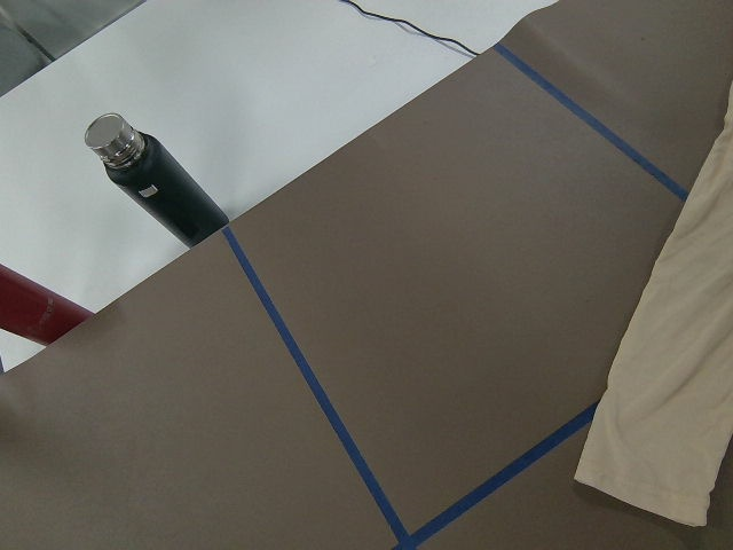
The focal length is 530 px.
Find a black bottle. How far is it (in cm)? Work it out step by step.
Position in the image: (139, 163)
Endpoints: (134, 198), (173, 158)
Apparent size = sqrt((173 - 134)**2 + (198 - 158)**2) = 56 px
Real size ~ 6.6 cm
Distance from the camera = focal length * real size / apparent size = 530 * 6.6 / 56 = 62.5 cm
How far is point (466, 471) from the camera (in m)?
0.46
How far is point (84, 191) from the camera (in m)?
0.88
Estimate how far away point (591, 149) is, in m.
0.56
